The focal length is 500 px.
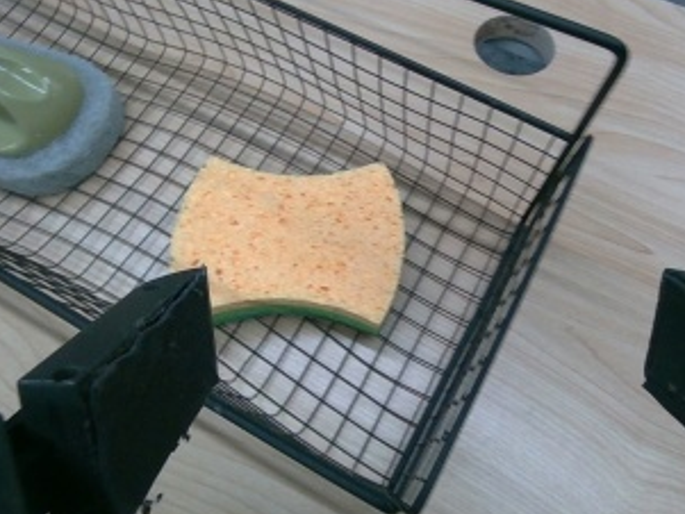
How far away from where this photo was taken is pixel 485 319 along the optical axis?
21.6 cm

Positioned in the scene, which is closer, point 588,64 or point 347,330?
point 347,330

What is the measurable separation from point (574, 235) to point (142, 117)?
0.240m

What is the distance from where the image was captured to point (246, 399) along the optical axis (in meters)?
0.216

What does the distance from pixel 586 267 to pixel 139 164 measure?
235mm

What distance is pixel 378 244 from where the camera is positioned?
212 millimetres

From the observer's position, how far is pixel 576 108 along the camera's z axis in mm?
270

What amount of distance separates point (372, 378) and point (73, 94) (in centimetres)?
20.2

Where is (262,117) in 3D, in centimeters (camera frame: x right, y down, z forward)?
(-4.3, -7.7, 27.9)

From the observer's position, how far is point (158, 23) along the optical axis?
1.020ft

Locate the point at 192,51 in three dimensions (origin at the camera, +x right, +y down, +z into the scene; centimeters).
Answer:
(-8.8, -12.2, 30.1)

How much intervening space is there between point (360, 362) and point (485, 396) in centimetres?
5.7

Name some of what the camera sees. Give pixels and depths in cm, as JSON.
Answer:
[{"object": "green underside", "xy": [296, 308], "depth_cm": 21.1}]

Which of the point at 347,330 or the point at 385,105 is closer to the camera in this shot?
the point at 347,330

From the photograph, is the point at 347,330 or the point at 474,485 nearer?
the point at 474,485

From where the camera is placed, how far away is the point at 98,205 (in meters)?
0.262

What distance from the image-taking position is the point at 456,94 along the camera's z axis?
0.911 ft

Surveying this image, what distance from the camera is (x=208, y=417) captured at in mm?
217
